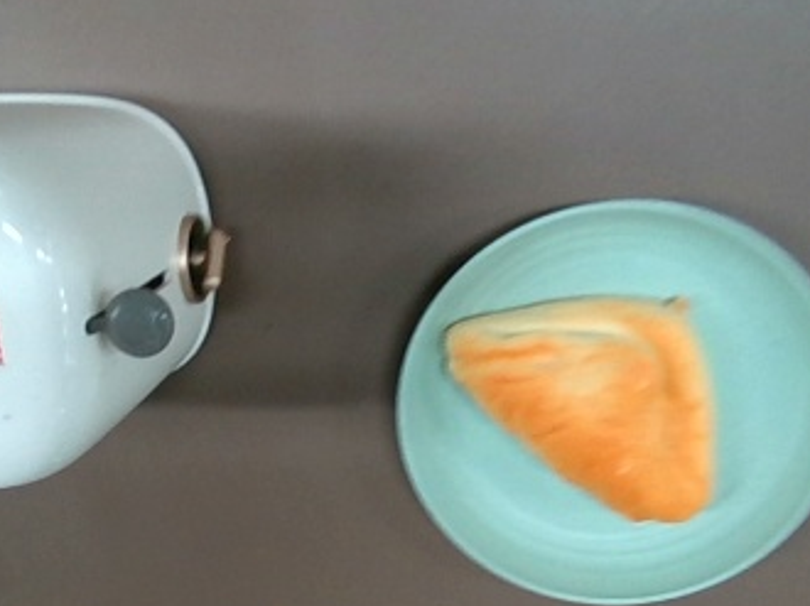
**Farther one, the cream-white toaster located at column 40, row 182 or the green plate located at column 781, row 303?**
The green plate.

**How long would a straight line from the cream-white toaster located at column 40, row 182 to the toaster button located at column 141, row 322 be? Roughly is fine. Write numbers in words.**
Six centimetres.

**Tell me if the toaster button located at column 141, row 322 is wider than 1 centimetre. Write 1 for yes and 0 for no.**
1

